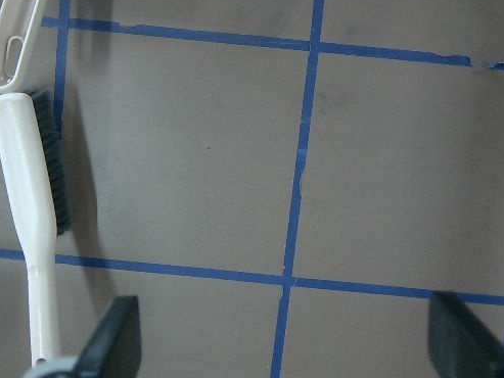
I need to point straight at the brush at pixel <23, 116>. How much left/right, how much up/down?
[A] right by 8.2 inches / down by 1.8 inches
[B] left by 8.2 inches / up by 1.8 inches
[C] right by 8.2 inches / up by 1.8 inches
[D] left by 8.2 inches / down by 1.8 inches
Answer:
[B]
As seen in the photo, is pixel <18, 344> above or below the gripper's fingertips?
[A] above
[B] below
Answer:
[B]
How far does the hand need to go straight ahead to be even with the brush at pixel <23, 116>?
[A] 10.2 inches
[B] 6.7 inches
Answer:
[A]
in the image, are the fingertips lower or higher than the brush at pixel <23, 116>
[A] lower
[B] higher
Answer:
[A]
